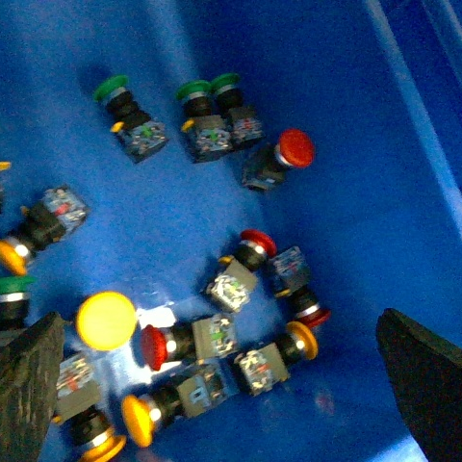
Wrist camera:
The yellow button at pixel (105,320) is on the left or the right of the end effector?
That's left.

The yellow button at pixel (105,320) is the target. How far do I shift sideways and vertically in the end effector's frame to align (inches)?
It's 2.3 inches left and 4.5 inches down in the gripper's frame.

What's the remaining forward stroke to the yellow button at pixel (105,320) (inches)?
About 4.8 inches.

